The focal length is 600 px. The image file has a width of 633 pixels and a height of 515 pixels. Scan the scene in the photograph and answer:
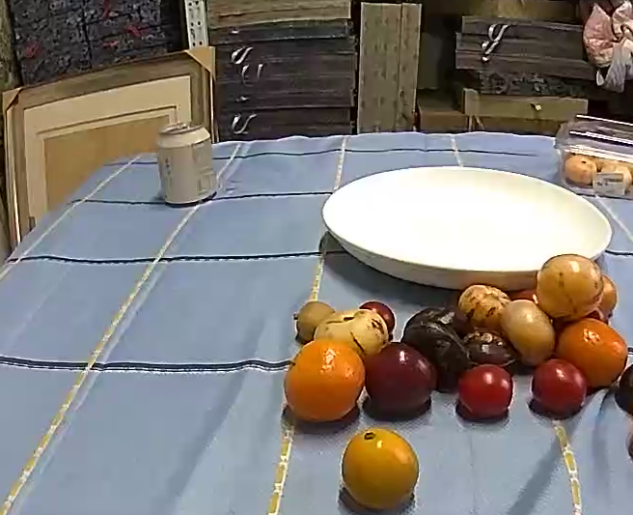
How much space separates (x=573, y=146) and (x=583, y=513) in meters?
0.559

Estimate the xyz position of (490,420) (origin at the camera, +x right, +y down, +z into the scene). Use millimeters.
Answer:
(101, 93, 324)

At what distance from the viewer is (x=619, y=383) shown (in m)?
0.329

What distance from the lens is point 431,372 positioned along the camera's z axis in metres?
0.330

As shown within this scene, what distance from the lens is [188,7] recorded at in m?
1.529

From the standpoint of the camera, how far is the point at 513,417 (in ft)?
1.065

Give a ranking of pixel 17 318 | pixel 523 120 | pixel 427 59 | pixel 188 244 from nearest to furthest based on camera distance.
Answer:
pixel 17 318 → pixel 188 244 → pixel 523 120 → pixel 427 59

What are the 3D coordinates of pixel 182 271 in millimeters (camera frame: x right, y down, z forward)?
(-120, 9, 528)

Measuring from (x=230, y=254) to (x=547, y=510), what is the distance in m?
0.379

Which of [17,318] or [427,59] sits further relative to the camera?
[427,59]

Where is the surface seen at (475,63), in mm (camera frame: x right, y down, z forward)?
(409, -540, 1513)

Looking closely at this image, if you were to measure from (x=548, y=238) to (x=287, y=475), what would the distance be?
0.359 m

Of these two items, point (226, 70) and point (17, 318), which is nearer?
point (17, 318)

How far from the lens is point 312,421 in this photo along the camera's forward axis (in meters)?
0.335

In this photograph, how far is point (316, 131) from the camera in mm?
1663

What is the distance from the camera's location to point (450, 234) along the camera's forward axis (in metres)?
0.548

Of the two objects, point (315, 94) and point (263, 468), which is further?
point (315, 94)

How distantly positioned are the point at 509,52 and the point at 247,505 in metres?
1.500

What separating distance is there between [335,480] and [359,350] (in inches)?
3.40

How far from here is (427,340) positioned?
0.342 meters

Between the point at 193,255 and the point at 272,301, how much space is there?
12.7 cm

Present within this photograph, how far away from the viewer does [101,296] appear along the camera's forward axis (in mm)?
496

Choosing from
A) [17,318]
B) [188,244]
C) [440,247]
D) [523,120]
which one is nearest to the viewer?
[17,318]
